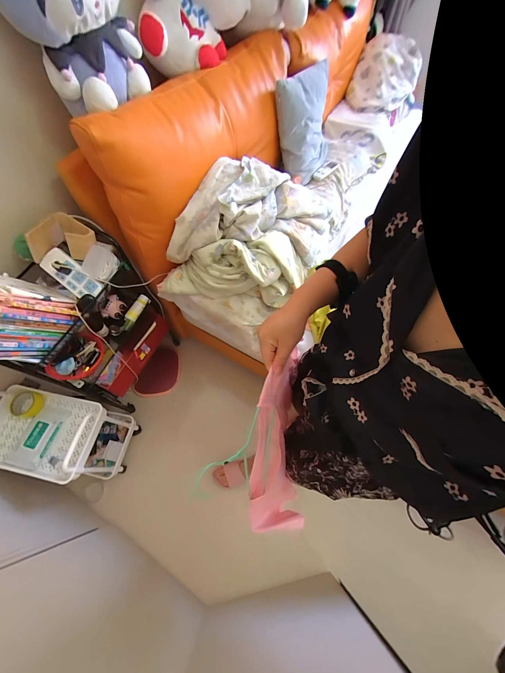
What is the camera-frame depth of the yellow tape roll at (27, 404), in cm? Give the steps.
Edge pixels: (10, 404), (44, 404)
Physical size parallel to the image plane ≈ 13.2 cm
Size in pixels = 44 - 10 = 34 px
Focal length ≈ 260 px
Depth = focal length × physical size / size in pixels = 260 × 13.2 / 34 = 100.9 cm
